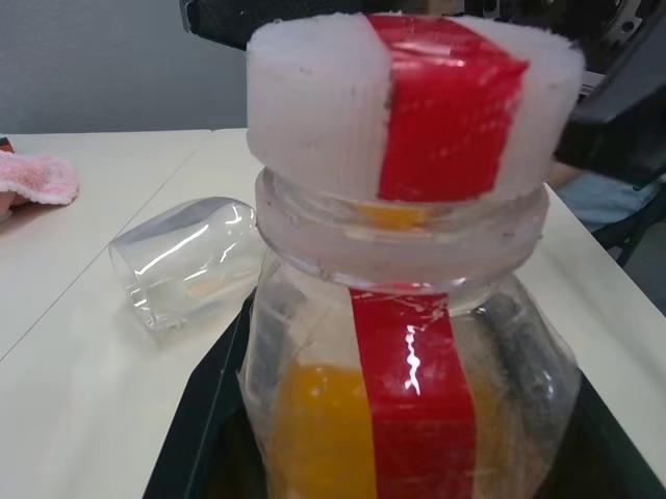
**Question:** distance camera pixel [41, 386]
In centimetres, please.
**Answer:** It's 22.3 cm away.

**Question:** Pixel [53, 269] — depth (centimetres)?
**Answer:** Its depth is about 31.8 cm.

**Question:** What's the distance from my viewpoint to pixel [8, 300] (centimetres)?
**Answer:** About 28.7 cm.

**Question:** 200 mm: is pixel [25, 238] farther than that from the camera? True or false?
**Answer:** True

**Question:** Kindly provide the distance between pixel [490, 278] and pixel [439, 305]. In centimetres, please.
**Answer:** I get 0.9 cm.

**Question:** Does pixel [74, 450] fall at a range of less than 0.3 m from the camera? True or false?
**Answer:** True

